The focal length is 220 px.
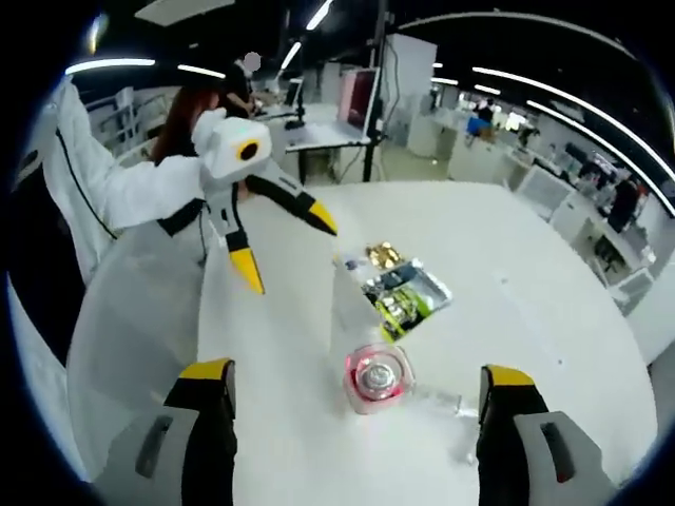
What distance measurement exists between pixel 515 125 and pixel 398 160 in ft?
9.661

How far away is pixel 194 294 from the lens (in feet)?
1.097

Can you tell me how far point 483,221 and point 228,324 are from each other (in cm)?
69.5

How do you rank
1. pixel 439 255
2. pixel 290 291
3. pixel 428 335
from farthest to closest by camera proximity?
1. pixel 439 255
2. pixel 290 291
3. pixel 428 335

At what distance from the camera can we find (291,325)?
0.317 metres

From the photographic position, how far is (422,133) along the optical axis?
302.8 cm

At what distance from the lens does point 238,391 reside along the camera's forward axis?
0.233 metres

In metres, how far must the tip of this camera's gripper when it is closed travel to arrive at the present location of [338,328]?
0.059

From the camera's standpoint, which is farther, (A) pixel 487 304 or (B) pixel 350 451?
(A) pixel 487 304

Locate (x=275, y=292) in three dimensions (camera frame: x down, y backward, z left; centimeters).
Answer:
(4.9, -35.7, 12.7)

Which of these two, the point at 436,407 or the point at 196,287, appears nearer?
the point at 436,407

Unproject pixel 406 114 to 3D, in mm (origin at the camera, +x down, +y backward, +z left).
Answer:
(-2642, -3228, -970)

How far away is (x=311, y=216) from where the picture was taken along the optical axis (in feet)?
0.768

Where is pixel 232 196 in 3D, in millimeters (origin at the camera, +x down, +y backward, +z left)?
(-75, -215, 133)

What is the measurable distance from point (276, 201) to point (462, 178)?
9.236 feet

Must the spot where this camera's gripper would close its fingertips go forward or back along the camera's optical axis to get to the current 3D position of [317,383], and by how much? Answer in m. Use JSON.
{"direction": "forward", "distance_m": 0.130}

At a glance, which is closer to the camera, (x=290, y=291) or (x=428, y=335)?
(x=428, y=335)

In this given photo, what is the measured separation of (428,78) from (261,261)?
14.894 feet

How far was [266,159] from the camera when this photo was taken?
226 millimetres

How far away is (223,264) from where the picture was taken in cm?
39.4

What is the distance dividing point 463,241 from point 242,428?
0.573 meters

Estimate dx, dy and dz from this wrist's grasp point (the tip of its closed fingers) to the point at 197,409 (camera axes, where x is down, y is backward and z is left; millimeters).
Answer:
(-2, 75, 67)

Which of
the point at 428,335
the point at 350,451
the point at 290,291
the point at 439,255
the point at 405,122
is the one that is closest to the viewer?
the point at 350,451

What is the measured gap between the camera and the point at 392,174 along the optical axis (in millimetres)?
2570

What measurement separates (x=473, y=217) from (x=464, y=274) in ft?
0.897

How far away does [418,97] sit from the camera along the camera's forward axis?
303.4 cm

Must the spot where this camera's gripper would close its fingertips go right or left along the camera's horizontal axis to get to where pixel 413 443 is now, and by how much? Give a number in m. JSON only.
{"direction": "right", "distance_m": 0.065}
